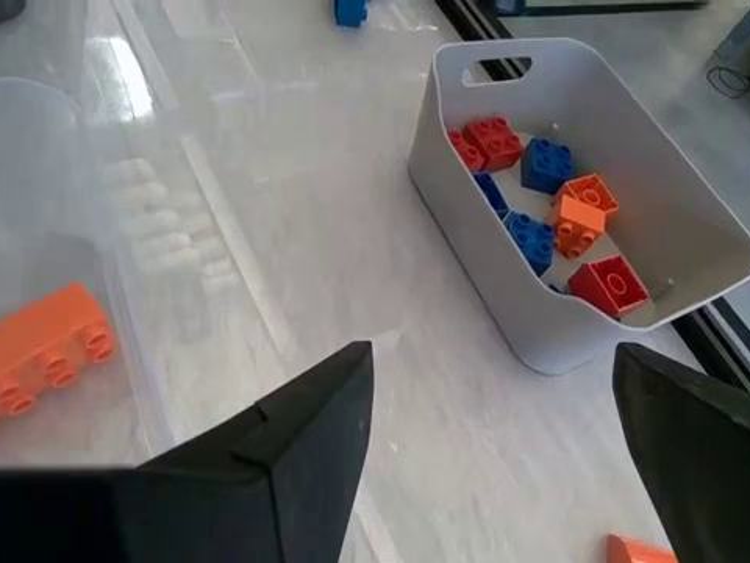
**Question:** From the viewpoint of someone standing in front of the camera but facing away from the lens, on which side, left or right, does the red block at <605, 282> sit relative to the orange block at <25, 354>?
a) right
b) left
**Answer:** a

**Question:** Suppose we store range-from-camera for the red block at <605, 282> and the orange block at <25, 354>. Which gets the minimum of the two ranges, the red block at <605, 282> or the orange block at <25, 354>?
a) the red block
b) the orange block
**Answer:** b

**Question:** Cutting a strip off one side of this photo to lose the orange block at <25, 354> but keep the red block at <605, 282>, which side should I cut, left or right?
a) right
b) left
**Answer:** b

